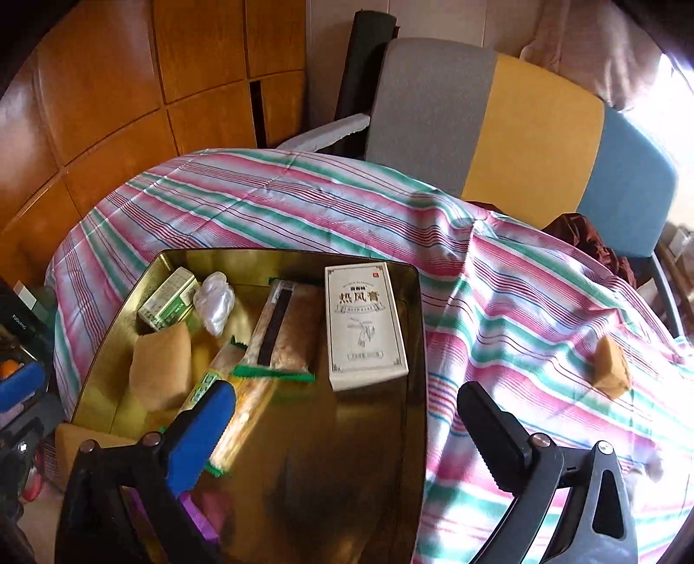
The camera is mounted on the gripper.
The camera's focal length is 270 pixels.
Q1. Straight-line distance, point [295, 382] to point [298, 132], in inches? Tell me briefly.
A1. Straight-line distance, point [295, 382] to point [298, 132]: 51.5 inches.

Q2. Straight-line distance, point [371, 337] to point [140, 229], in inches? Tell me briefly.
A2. Straight-line distance, point [371, 337] to point [140, 229]: 17.6 inches.

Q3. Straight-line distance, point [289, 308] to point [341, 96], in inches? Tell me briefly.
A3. Straight-line distance, point [289, 308] to point [341, 96]: 39.5 inches.

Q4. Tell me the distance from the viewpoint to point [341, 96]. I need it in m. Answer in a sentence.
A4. In camera coordinates, point [341, 96] has a depth of 0.808 metres.

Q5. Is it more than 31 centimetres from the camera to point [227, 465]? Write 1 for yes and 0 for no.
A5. 0

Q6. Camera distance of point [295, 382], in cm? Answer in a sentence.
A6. Seen from the camera, point [295, 382] lies at a depth of 20.9 centimetres.

